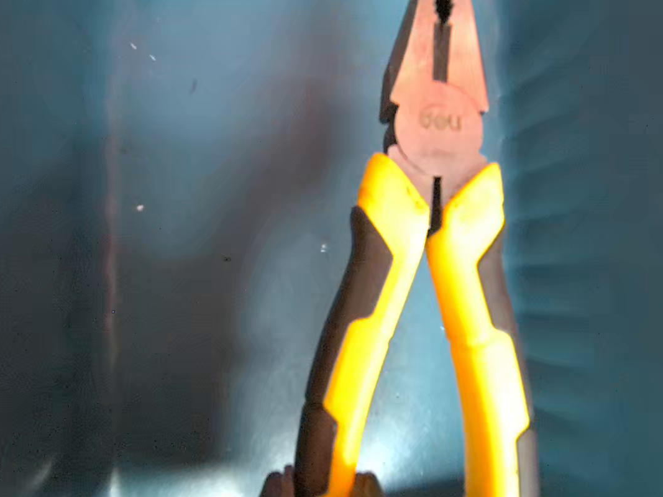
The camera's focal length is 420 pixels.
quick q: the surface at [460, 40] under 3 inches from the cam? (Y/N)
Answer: N
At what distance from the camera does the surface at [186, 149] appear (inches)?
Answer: ~5.1 inches
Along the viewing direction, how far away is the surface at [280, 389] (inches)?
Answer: ~5.3 inches
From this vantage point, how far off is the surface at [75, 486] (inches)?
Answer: ~4.4 inches
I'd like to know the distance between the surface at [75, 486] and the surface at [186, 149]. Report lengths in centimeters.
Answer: ~9.5 centimeters
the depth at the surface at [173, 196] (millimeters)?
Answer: ~127 millimeters
